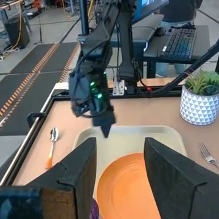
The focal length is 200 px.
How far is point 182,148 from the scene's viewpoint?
0.63 m

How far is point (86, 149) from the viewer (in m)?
0.09

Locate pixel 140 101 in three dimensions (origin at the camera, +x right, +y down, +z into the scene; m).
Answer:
(0.141, -0.034, 0.902)

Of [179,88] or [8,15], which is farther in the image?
[8,15]

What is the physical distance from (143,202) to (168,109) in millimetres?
452

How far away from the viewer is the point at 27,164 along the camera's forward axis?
2.110 feet

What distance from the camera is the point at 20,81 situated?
129.90 inches

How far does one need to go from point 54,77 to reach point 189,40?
8.093ft

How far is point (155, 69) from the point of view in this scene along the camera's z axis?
53.80 inches

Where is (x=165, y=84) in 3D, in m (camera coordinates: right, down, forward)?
(0.278, -0.127, 1.000)

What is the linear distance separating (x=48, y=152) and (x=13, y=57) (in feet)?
14.01

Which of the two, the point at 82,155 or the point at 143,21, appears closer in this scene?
the point at 82,155

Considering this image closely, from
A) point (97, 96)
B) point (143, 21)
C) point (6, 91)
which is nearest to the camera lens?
point (97, 96)

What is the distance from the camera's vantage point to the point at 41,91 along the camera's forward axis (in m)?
2.94

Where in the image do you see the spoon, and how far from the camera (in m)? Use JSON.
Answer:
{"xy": [52, 141], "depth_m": 0.726}

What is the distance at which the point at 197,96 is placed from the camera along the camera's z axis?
0.67 metres

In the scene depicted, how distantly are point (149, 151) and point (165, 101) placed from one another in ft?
2.73

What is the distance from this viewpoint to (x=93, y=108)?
495 mm
